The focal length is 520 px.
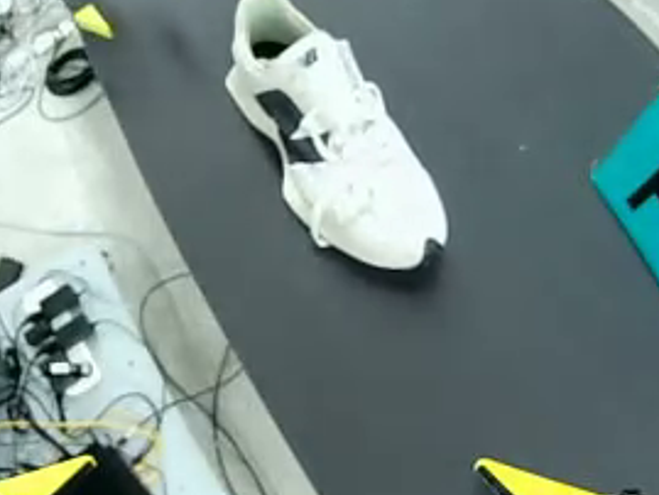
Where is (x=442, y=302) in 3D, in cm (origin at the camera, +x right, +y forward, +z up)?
(10.0, 45.2, -4.8)

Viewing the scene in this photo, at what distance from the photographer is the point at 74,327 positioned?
1.027 meters

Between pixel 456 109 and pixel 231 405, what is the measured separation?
2.836 ft

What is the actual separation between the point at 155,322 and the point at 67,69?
92.9cm

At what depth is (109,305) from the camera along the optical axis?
42.94 inches

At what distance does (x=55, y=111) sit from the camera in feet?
4.671

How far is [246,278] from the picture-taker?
1.488ft

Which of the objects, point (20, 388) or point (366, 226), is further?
point (20, 388)

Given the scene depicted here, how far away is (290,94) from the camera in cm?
41.7

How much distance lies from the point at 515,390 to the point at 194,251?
1.031 ft

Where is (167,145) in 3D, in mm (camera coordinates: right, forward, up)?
(-162, 501, 105)

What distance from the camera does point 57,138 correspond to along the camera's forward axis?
1386mm

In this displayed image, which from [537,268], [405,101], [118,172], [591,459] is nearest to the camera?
[591,459]

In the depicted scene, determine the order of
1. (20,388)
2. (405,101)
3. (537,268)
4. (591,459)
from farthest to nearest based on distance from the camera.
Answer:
(20,388) > (405,101) > (537,268) > (591,459)

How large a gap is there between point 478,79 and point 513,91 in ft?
0.138

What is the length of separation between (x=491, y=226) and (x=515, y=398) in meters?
0.163

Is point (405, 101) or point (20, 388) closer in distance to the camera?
point (405, 101)

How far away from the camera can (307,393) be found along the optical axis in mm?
418

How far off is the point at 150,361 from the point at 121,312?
134mm

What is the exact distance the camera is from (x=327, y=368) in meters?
0.426

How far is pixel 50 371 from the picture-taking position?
957 mm

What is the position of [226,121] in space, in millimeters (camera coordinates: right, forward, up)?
(-104, 514, 130)

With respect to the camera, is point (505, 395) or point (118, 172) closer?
point (505, 395)
